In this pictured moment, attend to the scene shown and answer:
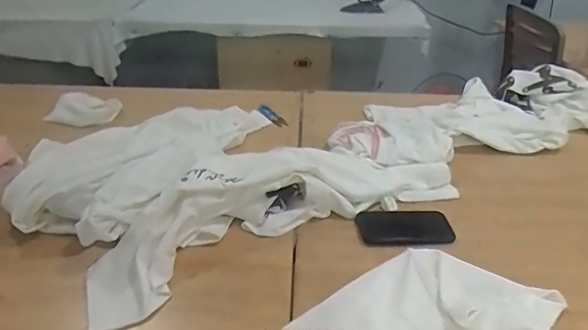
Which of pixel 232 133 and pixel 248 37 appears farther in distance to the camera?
pixel 248 37

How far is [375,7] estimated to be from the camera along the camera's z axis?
2.035m

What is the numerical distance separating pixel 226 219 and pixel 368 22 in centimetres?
151.1

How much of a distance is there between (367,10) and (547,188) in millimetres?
1399

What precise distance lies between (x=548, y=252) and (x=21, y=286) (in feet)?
2.584

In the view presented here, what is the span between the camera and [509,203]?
2.635ft

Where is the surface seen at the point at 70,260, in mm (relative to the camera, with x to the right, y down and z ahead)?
(-345, 148, 701)

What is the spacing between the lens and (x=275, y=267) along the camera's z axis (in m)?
0.683

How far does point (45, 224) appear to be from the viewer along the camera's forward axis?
0.729 meters

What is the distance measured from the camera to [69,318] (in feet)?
2.013

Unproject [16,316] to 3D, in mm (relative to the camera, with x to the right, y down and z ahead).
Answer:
(-375, 205, 616)

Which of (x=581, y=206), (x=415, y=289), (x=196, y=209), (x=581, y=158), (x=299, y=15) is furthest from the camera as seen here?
(x=299, y=15)

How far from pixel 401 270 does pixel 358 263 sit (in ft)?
0.254

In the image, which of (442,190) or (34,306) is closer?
(34,306)

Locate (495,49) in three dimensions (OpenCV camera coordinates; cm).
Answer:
(117.0, -66.9, 263.7)

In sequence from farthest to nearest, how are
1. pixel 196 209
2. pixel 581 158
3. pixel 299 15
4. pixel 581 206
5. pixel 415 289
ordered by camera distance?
1. pixel 299 15
2. pixel 581 158
3. pixel 581 206
4. pixel 196 209
5. pixel 415 289

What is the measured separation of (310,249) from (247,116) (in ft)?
1.525

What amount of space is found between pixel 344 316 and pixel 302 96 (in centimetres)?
74.6

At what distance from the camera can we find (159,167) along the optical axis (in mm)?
751

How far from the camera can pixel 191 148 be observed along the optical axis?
0.880 meters

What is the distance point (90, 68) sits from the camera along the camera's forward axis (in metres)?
1.840

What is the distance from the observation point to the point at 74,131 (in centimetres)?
107.4
